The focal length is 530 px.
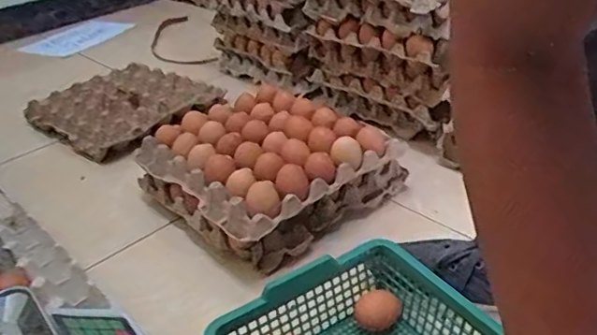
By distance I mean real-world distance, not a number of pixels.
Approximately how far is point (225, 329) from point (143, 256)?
0.244 meters

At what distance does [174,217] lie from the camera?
2.546ft

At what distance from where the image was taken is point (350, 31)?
921 mm

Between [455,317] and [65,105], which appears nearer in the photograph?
[455,317]

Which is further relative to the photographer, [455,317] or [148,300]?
[148,300]

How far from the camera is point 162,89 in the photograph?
1126mm

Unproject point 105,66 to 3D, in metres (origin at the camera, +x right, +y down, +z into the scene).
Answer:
(-0.580, -0.302, 1.584)

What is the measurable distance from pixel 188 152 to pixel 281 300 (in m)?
0.303

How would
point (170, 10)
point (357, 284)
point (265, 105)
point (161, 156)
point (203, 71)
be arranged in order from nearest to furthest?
point (357, 284) → point (161, 156) → point (265, 105) → point (203, 71) → point (170, 10)

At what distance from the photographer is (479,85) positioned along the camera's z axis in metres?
0.269

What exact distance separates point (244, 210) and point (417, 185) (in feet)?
1.038

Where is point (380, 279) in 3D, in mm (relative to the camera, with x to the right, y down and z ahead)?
(93, 128, 602)

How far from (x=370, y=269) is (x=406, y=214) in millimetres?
188

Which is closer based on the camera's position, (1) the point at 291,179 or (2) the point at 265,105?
(1) the point at 291,179

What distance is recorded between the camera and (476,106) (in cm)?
27.1

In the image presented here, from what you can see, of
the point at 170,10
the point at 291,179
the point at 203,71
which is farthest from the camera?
the point at 170,10

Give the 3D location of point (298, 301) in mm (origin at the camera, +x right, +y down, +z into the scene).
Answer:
(0, 141, 554)

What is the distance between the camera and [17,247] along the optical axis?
69.9 centimetres

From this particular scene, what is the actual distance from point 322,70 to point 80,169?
0.470 metres

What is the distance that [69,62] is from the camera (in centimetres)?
153.2

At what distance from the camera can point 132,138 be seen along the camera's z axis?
97.0cm

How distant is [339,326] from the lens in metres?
0.590

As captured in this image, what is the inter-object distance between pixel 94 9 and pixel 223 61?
786 millimetres
